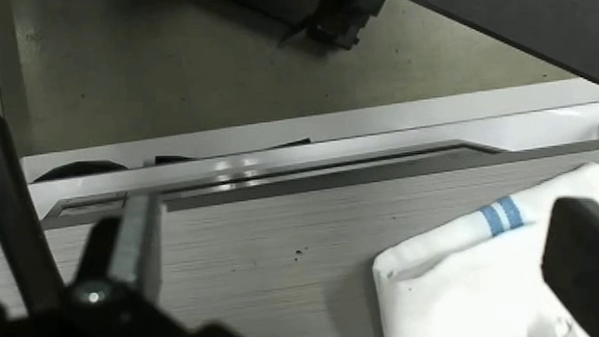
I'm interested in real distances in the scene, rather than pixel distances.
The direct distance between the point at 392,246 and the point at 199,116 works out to ninety-two centimetres.
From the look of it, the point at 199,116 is one hundred thirty-eight centimetres from the camera.
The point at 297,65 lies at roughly one hundred forty centimetres from the camera.
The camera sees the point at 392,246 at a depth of fifty-two centimetres.
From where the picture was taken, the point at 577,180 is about fifty-one centimetres away.
